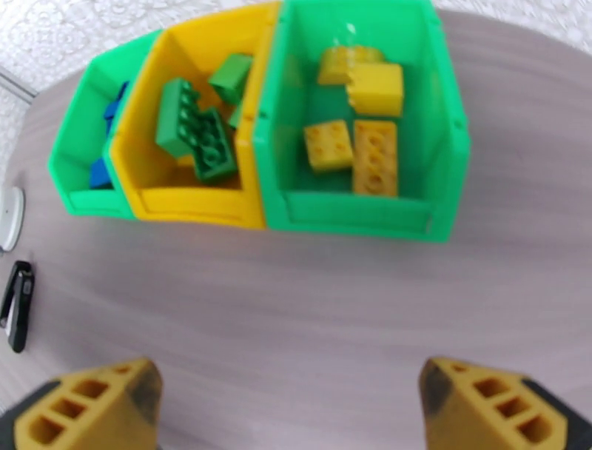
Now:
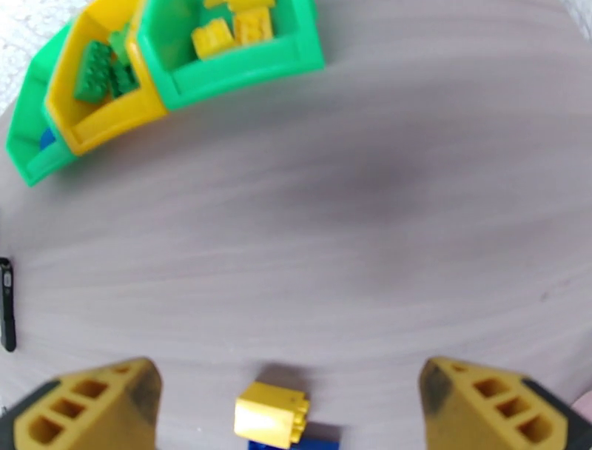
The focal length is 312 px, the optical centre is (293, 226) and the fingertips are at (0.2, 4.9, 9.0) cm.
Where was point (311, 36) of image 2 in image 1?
[449, 214]
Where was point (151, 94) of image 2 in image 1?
[253, 203]
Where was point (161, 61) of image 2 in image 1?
[276, 175]
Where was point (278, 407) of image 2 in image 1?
out of view
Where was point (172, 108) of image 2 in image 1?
[273, 228]
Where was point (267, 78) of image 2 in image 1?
[388, 236]
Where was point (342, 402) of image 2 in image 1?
out of view
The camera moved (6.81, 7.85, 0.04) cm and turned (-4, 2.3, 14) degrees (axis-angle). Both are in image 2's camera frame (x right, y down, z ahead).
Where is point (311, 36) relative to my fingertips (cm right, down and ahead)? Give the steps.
In image 1: (449, 214)
Lens distortion: too large to triangulate
Estimated depth ≈ 16.7 cm
Right of the camera ≈ 1.1 cm
Down from the camera ≈ -11.9 cm
Offset = (right, down, depth) - fingertips = (1.1, -11.9, 16.7) - (0.2, 4.9, 9.0) = (0.9, -16.8, 7.7) cm
Between the fingers? no
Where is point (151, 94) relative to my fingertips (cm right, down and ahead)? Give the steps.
In image 1: (253, 203)
Lens distortion: too large to triangulate
Estimated depth ≈ 19.6 cm
Right of the camera ≈ -10.6 cm
Down from the camera ≈ -9.8 cm
Offset = (right, down, depth) - fingertips = (-10.6, -9.8, 19.6) - (0.2, 4.9, 9.0) = (-10.8, -14.7, 10.6) cm
Between the fingers? no
